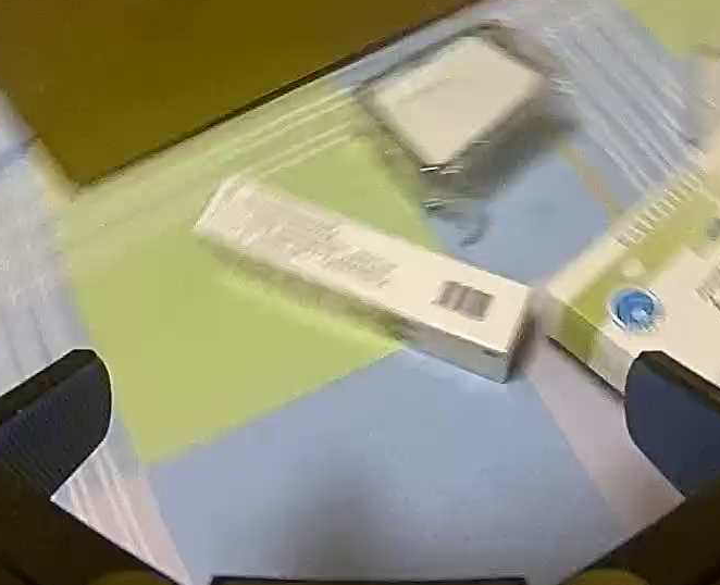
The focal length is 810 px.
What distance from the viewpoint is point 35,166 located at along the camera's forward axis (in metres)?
0.356

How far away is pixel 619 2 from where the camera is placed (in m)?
0.363

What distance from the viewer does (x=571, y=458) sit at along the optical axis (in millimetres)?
288

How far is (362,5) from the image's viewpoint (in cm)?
32.6

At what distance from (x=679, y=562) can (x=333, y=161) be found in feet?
0.958

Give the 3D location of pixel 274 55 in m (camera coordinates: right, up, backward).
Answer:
(-0.037, 0.099, -0.329)

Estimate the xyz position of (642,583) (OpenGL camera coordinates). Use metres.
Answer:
(0.024, -0.026, -0.065)

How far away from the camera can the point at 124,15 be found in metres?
0.270

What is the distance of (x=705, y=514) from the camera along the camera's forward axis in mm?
74

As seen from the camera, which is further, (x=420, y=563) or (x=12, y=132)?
(x=12, y=132)

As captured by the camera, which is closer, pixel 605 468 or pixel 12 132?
pixel 605 468

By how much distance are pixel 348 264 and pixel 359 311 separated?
0.023m

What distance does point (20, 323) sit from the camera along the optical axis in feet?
1.085

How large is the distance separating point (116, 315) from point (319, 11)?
152mm

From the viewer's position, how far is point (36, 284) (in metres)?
0.337

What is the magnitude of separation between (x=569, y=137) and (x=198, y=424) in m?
0.197

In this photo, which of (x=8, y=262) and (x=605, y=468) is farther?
(x=8, y=262)

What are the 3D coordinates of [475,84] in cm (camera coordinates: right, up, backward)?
(4.7, 8.4, -31.7)

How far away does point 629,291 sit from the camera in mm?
285

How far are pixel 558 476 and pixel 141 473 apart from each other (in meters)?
0.157

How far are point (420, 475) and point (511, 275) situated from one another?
88 millimetres
